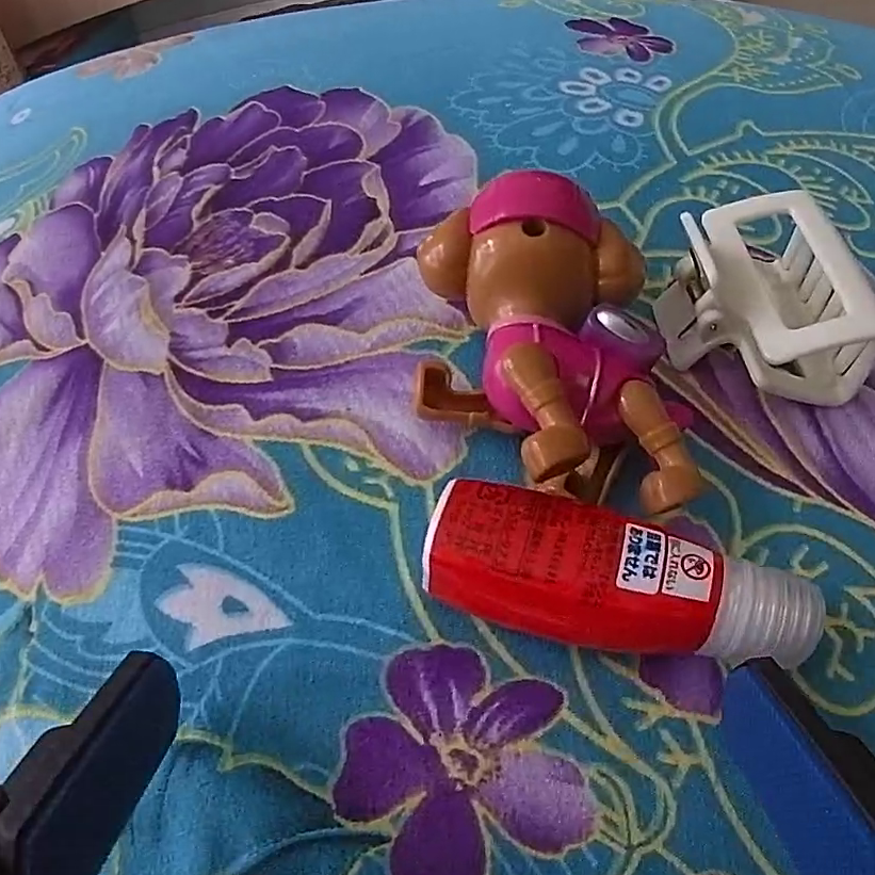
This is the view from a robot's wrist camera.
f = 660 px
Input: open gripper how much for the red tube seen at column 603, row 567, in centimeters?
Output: Roughly 2.3 centimeters.
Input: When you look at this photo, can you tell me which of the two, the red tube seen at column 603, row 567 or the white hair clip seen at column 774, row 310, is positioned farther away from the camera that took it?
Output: The white hair clip.
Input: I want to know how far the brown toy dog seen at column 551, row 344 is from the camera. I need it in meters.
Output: Roughly 0.126 meters.
